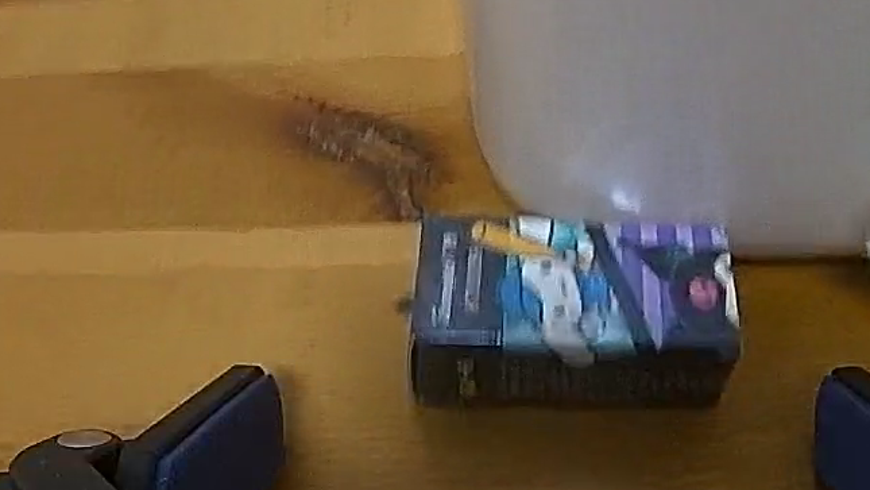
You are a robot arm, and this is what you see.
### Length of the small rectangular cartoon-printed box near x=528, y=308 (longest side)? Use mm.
Approximately 50mm.

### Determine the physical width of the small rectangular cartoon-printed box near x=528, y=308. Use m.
Approximately 0.030m.

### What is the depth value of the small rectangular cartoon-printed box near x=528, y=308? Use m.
Approximately 0.152m.

